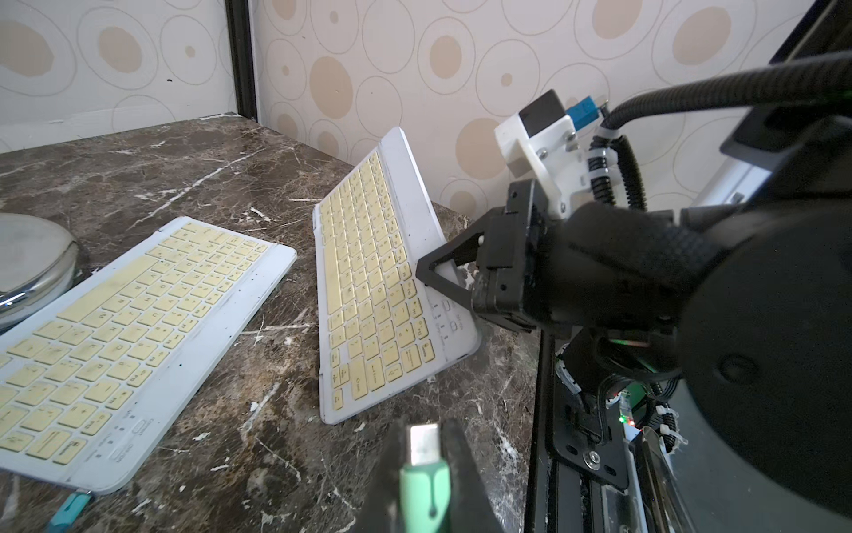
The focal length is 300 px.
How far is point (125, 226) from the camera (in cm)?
34.0
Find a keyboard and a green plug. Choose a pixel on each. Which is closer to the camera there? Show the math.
Keyboard: pixel (108, 361), depth ≈ 23.1 cm
Green plug: pixel (424, 472), depth ≈ 6.8 cm
Comparison: 6.8 < 23.1
Closer: green plug
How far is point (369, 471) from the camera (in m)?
0.226
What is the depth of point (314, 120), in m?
0.668
